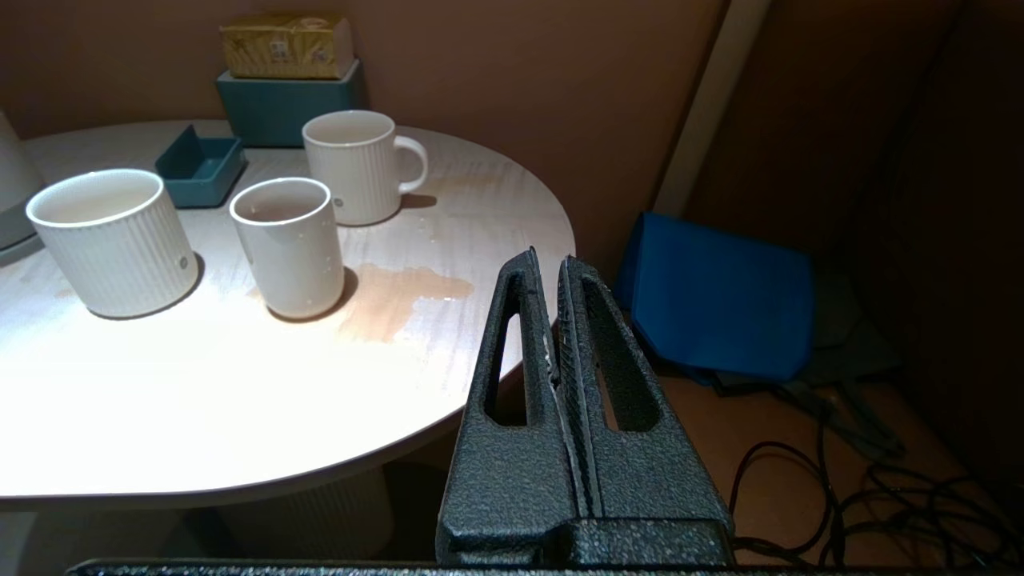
<question>Depth reading at the wider cup (centimeters)?</question>
<answer>39.2 cm</answer>
<question>which one is more distant the worktop or the reddish puddle</question>
<answer>The reddish puddle</answer>
<question>What is the real-world size of the wider cup at its longest (centimeters)?</question>
<answer>13.2 cm</answer>
